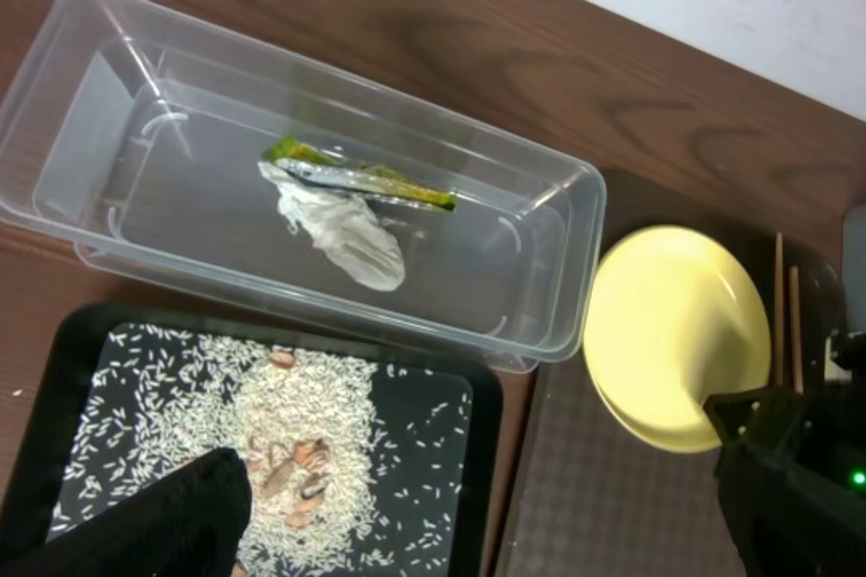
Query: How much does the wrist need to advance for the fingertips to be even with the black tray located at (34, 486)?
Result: ~0.146 m
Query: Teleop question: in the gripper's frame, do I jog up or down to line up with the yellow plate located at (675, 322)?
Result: Down
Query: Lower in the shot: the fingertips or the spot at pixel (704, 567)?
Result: The spot at pixel (704, 567)
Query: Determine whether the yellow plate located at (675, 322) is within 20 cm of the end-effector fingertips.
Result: No
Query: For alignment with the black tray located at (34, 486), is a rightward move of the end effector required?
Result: No
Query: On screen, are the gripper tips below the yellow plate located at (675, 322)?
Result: Yes
